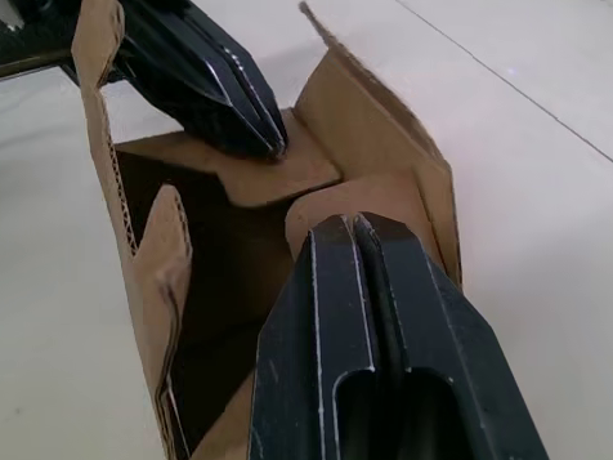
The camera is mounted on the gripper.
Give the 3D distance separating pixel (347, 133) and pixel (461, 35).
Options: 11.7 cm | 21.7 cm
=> 21.7 cm
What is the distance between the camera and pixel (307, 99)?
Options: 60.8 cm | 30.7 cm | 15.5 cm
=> 15.5 cm
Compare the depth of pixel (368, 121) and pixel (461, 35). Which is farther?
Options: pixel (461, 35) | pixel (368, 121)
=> pixel (461, 35)
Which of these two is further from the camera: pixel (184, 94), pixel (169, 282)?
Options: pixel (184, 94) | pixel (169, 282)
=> pixel (184, 94)
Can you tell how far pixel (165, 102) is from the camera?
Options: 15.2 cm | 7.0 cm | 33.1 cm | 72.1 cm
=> 15.2 cm
